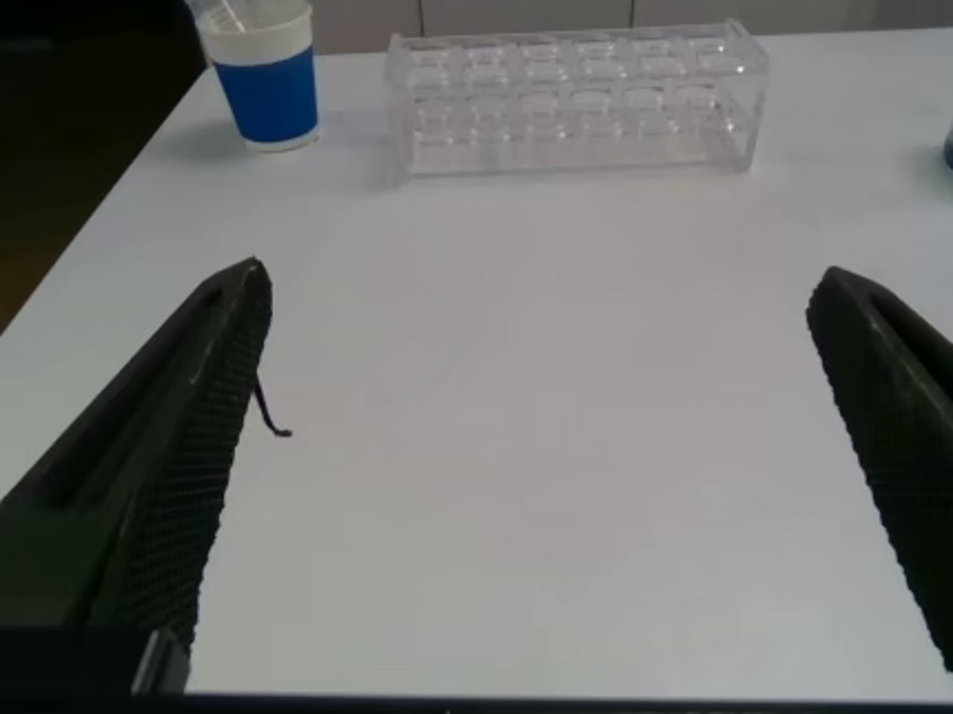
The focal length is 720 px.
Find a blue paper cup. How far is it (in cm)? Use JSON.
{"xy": [260, 58], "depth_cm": 47.6}
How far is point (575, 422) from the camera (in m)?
0.319
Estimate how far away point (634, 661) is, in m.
0.241
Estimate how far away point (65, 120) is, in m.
2.437
